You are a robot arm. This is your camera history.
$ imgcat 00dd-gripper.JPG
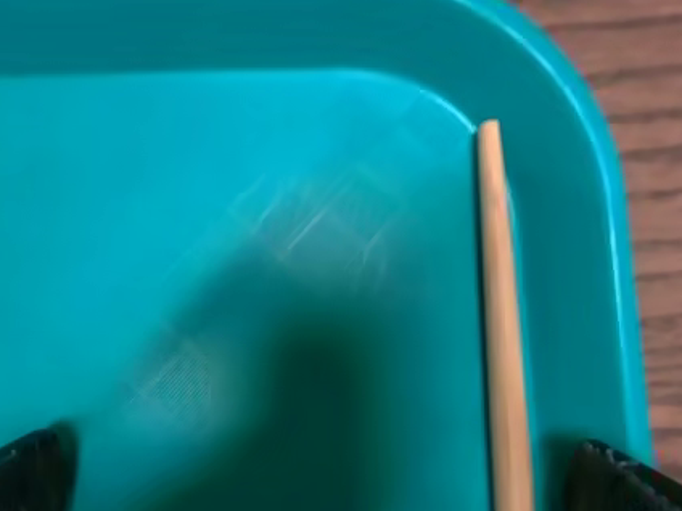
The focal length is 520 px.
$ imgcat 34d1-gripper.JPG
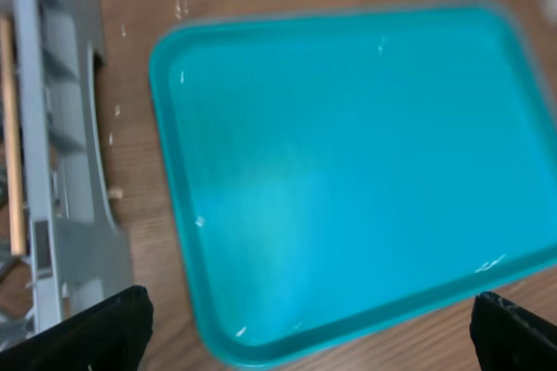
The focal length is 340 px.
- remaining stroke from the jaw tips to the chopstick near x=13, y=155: 14.4 cm.
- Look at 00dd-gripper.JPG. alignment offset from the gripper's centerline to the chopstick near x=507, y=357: 3.8 cm to the right, then 1.3 cm up.
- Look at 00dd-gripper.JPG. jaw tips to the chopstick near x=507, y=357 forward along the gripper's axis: 1.4 cm.
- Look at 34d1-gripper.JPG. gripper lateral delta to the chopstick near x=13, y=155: 20.6 cm to the left.
